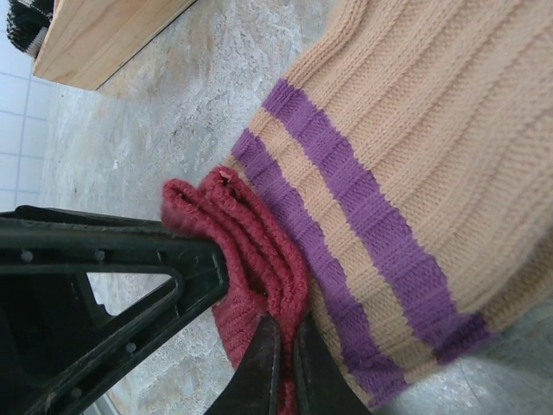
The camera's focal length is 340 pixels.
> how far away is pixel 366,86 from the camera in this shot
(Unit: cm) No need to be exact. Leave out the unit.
8
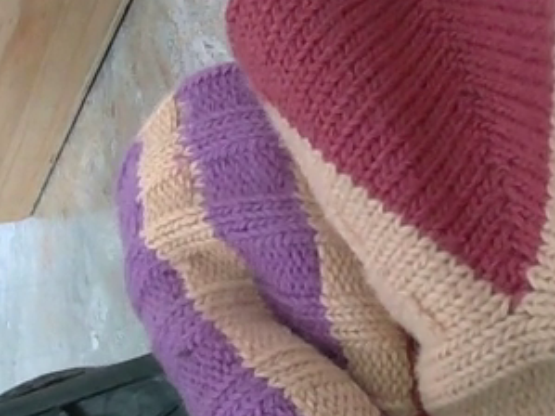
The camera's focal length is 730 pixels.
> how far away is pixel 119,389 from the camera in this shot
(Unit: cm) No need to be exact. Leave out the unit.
10
